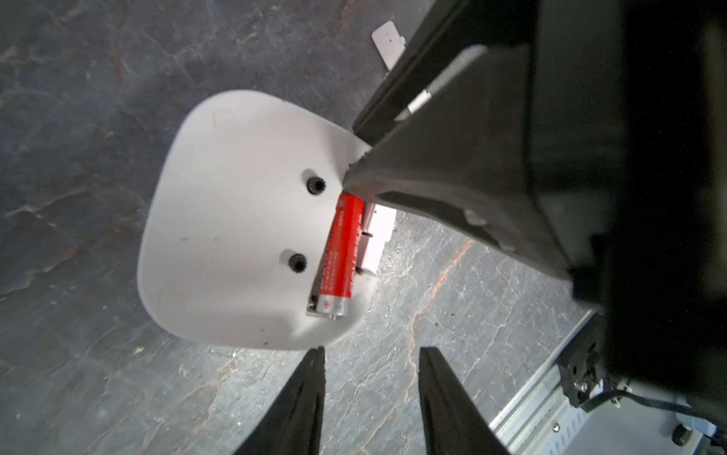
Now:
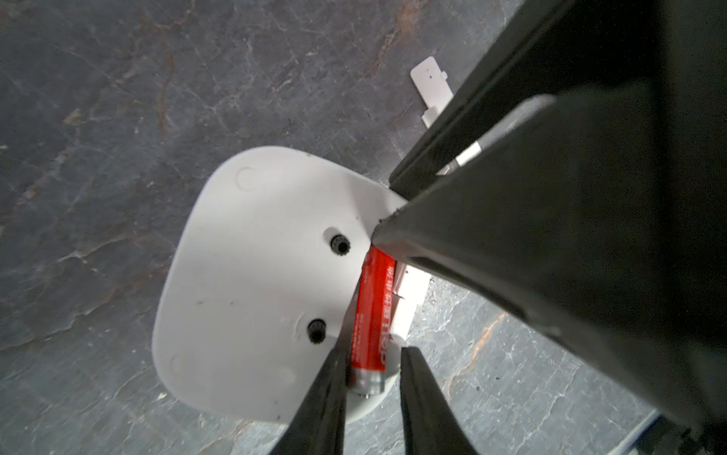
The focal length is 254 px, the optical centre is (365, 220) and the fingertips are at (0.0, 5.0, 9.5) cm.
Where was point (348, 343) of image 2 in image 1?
[323, 276]
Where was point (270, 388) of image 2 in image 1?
[256, 317]
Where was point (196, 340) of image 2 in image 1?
[183, 274]
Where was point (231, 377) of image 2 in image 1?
[221, 307]
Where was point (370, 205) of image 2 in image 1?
[341, 149]
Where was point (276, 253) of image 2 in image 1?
[256, 192]
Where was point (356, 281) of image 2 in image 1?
[331, 219]
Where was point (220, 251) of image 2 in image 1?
[202, 190]
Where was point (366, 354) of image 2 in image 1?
[338, 284]
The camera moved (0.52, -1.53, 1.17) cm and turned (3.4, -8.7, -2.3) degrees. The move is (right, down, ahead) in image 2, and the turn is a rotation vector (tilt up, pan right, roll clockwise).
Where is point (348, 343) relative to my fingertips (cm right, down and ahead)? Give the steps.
Same point in image 1: (323, 276)
Lens distortion: small
Corrected for the turn = (323, 276) rotated by (-3.4, 8.7, 2.3) degrees = (359, 290)
Shift in y = 290 - 343 = -53 px
Pixels from centre = 290 - 220 = 70 px
Depth = (focal length * move down - pixels from centre * move ahead) / shift = (254 * (-1.53) - 70 * 1.17) / (-53) = (-388.62 - 81.9) / (-53) = -470.52 / (-53) = 8.9 cm
Right of the camera: about -0.6 cm
Down from the camera: about 4.0 cm
From the fingertips = (right, down, depth) - fingertips = (-0.6, 4.0, 8.9) - (0.0, 5.0, 9.5) = (-0.6, -1.0, -0.6) cm
Would the fingertips close on that exact spot? maybe
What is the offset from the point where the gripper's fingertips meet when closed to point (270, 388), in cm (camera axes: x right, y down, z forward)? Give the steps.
Same point in image 1: (256, 317)
Lens distortion: small
Corrected for the turn = (256, 317) rotated by (-3.4, 8.7, 2.3) degrees = (293, 325)
Shift in y = 325 - 388 = -63 px
Pixels from centre = 325 - 220 = 105 px
Depth = (focal length * move down - pixels from centre * move ahead) / shift = (254 * (-1.53) - 105 * 1.17) / (-63) = (-388.62 - 122.85) / (-63) = -511.47 / (-63) = 8.1 cm
Right of the camera: about -3.1 cm
Down from the camera: about 5.0 cm
From the fingertips = (right, down, depth) - fingertips = (-3.1, 5.0, 8.1) - (0.0, 5.0, 9.5) = (-3.1, 0.0, -1.4) cm
Would the fingertips close on that exact spot? maybe
